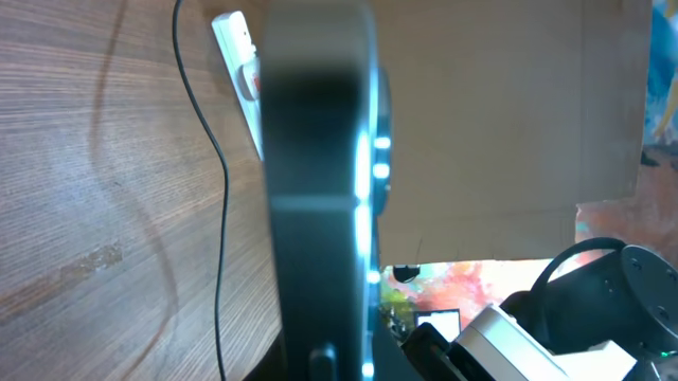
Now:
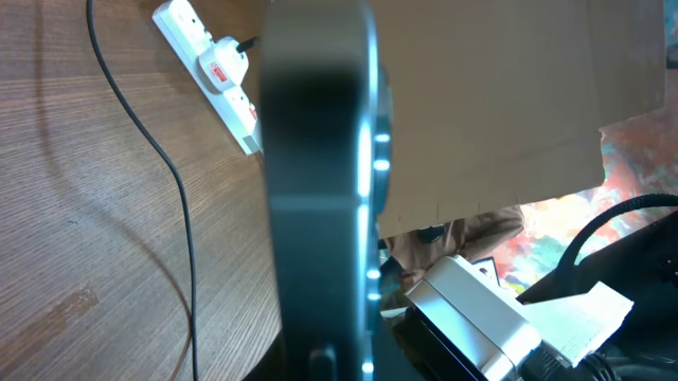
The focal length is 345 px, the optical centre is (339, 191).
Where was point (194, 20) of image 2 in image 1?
[245, 33]
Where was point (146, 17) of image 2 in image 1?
[207, 23]
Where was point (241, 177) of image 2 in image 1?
[252, 179]
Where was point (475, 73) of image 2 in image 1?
[475, 131]
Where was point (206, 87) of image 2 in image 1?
[241, 92]
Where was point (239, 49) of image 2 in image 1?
hidden
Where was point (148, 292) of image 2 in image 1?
[160, 263]
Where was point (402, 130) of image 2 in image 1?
[399, 169]
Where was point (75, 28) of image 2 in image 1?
[153, 20]
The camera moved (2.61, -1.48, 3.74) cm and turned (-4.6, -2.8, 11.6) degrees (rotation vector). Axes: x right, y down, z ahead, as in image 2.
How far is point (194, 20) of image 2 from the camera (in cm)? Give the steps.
Same point in image 1: (245, 33)
Lens distortion: small
With the camera's turn undone = (245, 33) rotated by (4.6, 2.8, -11.6) degrees = (226, 22)
Parallax in x = 226 − 194 = 32 px
Pixels from centre = 226 − 339 = -113 px
Depth = (focal length × move right − pixels from centre × move ahead) ÷ parallax = (345 × 2.61 − (-113) × 3.74) ÷ 32 = (900.45 − (-422.62)) ÷ 32 = 1323.07 ÷ 32 = 41.3 cm
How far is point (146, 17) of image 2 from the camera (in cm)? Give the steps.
Same point in image 1: (207, 23)
Lens distortion: small
With the camera's turn undone = (207, 23) rotated by (4.6, 2.8, -11.6) degrees = (187, 21)
Parallax in x = 187 − 146 = 41 px
Pixels from centre = 187 − 339 = -152 px
Depth = (focal length × move right − pixels from centre × move ahead) ÷ parallax = (345 × 2.61 − (-152) × 3.74) ÷ 41 = (900.45 − (-568.48)) ÷ 41 = 1468.93 ÷ 41 = 35.8 cm
